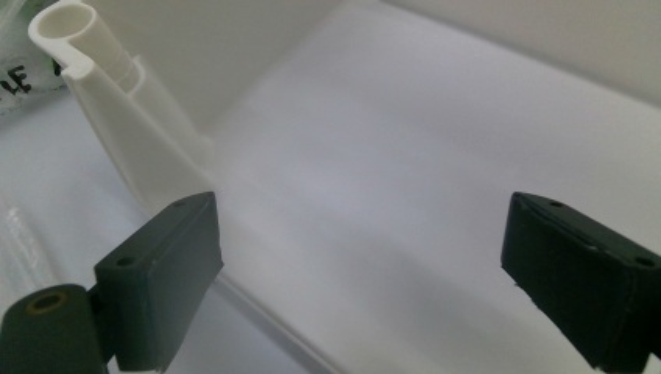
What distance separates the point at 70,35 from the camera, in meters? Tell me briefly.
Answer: The point at 70,35 sits about 0.102 metres away.
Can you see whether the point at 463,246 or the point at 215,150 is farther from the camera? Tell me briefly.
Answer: The point at 215,150 is more distant.
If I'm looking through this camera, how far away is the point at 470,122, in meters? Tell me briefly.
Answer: About 0.176 metres from the camera.
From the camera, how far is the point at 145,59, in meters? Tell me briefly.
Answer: Approximately 0.132 metres.
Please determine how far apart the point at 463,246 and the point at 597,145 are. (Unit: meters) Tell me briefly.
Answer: roughly 0.090 metres
